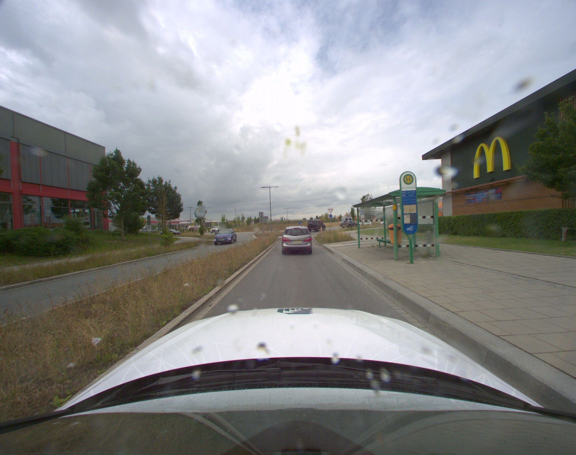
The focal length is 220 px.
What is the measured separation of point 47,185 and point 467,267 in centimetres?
3319

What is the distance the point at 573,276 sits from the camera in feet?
14.8

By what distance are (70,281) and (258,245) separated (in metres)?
7.95

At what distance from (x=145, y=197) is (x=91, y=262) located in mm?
19469

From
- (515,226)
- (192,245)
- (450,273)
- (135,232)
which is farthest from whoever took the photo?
(135,232)

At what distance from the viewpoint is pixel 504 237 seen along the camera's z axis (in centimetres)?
1143

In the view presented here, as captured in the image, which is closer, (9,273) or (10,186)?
(9,273)

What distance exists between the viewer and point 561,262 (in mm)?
5766

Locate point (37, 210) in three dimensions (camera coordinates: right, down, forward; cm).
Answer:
(-2769, -167, 2340)

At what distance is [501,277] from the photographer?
471cm

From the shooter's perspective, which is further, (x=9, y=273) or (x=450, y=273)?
(x=9, y=273)

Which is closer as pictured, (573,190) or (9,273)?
(9,273)

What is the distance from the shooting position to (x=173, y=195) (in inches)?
1124

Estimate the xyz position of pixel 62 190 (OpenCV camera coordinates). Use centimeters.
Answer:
(-2417, -377, 2270)

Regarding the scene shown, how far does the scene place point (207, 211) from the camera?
37815 millimetres

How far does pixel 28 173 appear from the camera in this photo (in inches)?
778

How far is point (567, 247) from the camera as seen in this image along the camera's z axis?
24.5ft

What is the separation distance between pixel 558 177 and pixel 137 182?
3063 centimetres

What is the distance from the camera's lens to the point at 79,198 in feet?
79.4

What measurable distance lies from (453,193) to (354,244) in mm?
17715

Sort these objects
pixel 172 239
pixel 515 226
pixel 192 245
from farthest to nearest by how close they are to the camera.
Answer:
pixel 192 245
pixel 172 239
pixel 515 226

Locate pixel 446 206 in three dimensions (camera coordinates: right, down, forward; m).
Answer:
(18.04, -2.33, 25.14)

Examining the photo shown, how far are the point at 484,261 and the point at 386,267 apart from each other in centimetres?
285
